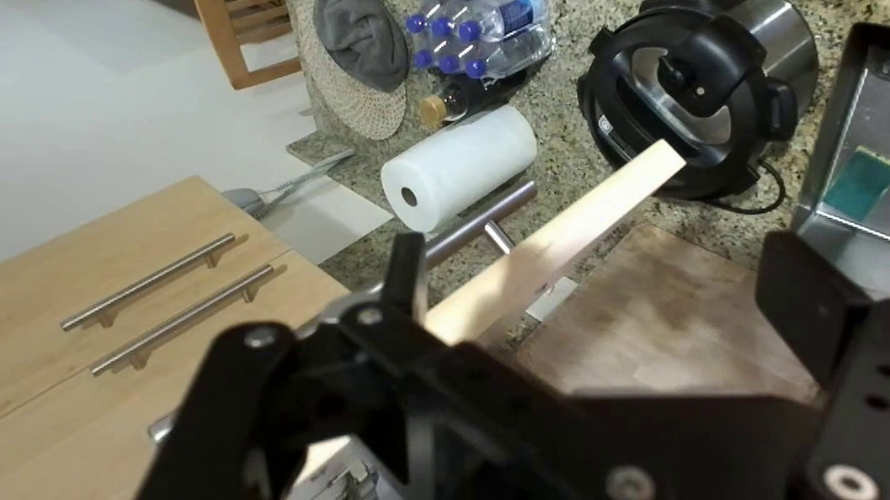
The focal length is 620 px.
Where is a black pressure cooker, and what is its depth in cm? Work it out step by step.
Location: (700, 80)
Endpoints: (616, 29), (788, 138)
Size in pixels = √((788 - 616)² + (138 - 29)²) = 204 px
Actual size ≈ 23.2 cm
Distance from the camera = focal length · actual size / size in pixels = 620 · 23.2 / 204 = 70.5 cm
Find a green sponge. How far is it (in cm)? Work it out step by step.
Location: (868, 174)
Endpoints: (842, 212), (881, 156)
Size in pixels = √((881 - 842)² + (212 - 156)²) = 68 px
Actual size ≈ 11.5 cm
Distance from the camera = focal length · actual size / size in pixels = 620 · 11.5 / 68 = 104.9 cm
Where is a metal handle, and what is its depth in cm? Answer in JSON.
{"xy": [93, 313], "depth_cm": 68.3}
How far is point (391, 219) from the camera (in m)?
1.355
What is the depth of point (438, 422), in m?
0.091
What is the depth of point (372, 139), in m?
1.481
